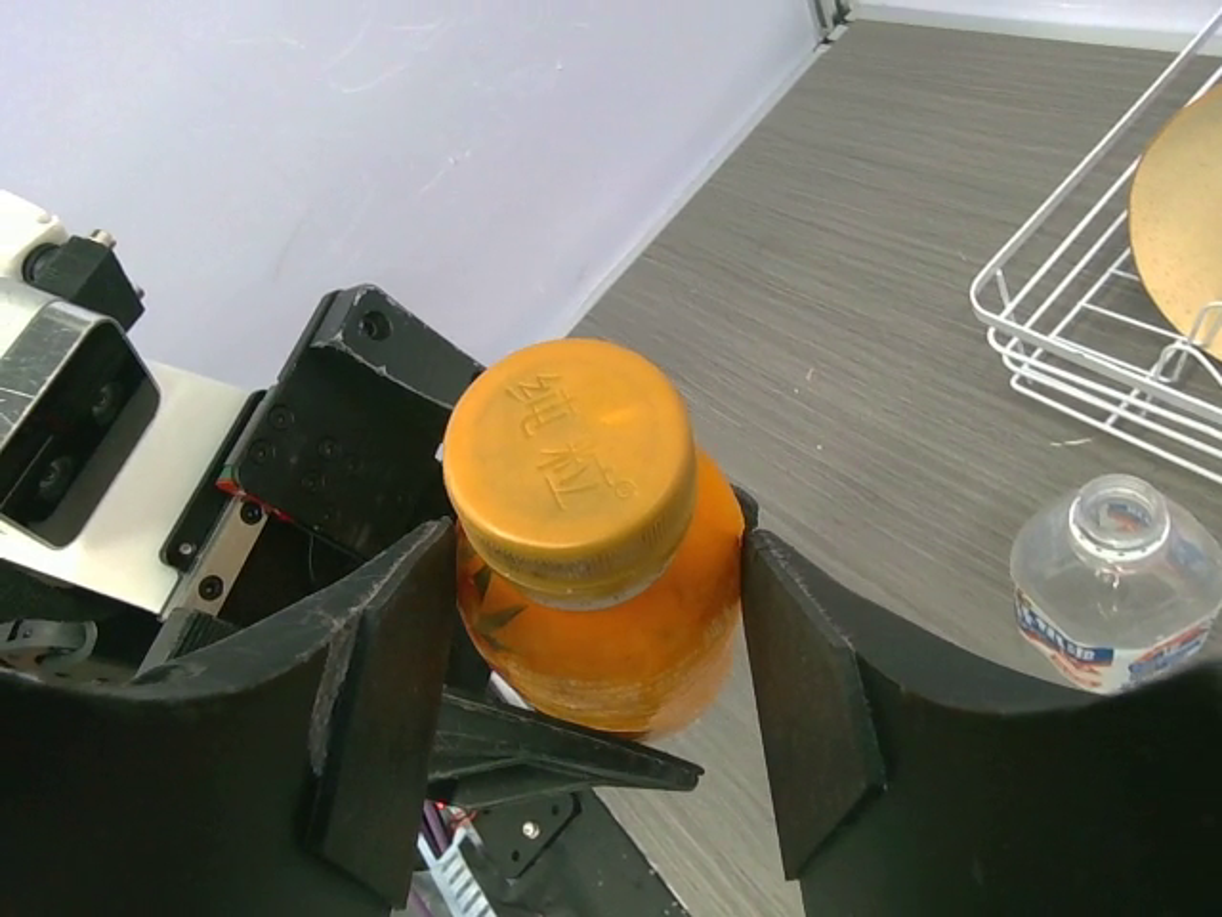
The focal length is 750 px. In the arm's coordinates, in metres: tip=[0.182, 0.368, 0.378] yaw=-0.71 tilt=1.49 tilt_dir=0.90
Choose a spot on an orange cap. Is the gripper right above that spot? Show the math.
Orange cap: at (569, 449)
Going straight down, the gripper lands at: (599, 547)
Gap right in the picture ~ 0.017 m (measured parallel to the ground, though from here the point appears left of the landing spot)
Gap up in the picture ~ -0.008 m (measured parallel to the ground, though from here the point appears above the landing spot)
Picture right, in the arm's axes = (cos(yaw), sin(yaw)) = (cos(-0.71), sin(-0.71)) = (0.758, -0.652)
Picture up, in the arm's axes = (-sin(yaw), cos(yaw)) = (0.652, 0.758)
Move = gap right * picture right + gap up * picture up = 0.017 * (0.758, -0.652) + (-0.008) * (0.652, 0.758) = (0.008, -0.017) m
Target = tip + move = (0.182, 0.368) + (0.008, -0.017) = (0.190, 0.351) m
Length of the move = sqrt(0.008**2 + (-0.017)**2) = 0.019 m
Lined up (within 0.02 m)? 0.019 < 0.02, so yes
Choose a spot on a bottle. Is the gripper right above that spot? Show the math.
Bottle: at (600, 526)
Going straight down, the gripper lands at: (599, 547)
Gap right in the picture ~ 0.021 m
Gap up in the picture ~ -0.020 m (measured parallel to the ground, though from here the point appears above the landing spot)
Picture right, in the arm's axes = (cos(yaw), sin(yaw)) = (cos(-0.71), sin(-0.71)) = (0.758, -0.652)
Picture up, in the arm's axes = (-sin(yaw), cos(yaw)) = (0.652, 0.758)
Move = gap right * picture right + gap up * picture up = 0.021 * (0.758, -0.652) + (-0.020) * (0.652, 0.758) = (0.003, -0.029) m
Target = tip + move = (0.182, 0.368) + (0.003, -0.029) = (0.185, 0.339) m
Length of the move = sqrt(0.003**2 + (-0.029)**2) = 0.029 m
Lined up (within 0.02 m)? 0.029 >= 0.02, so no
